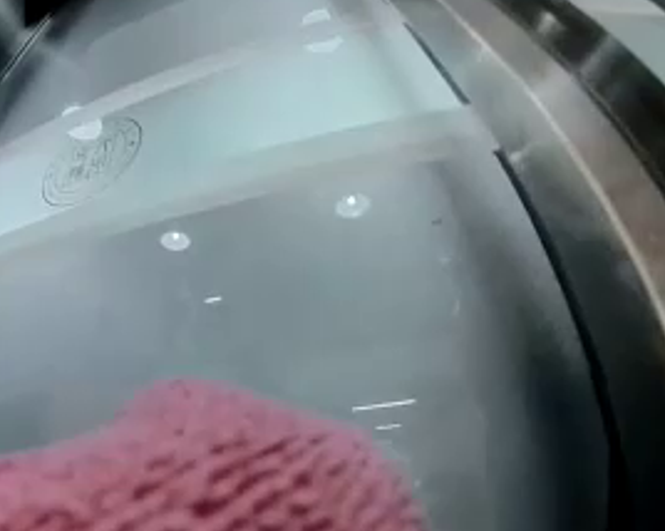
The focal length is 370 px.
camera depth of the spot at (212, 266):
10.2 inches
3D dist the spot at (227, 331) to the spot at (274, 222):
3.5 inches
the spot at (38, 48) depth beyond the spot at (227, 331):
15.8 inches
